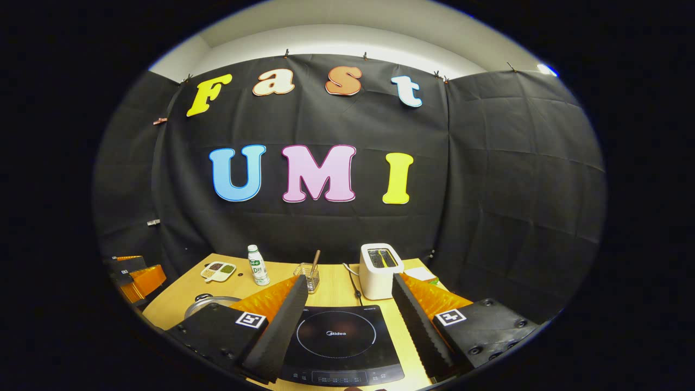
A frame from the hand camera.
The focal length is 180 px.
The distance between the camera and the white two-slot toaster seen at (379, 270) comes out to 51.0 cm.
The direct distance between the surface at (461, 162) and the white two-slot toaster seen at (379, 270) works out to 91.4 cm.
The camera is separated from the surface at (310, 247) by 93.4 cm.
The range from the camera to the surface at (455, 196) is 96.8 cm.
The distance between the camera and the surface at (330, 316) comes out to 41.0 cm.
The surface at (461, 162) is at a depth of 92.2 cm.
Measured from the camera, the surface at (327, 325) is 37.0 cm away.
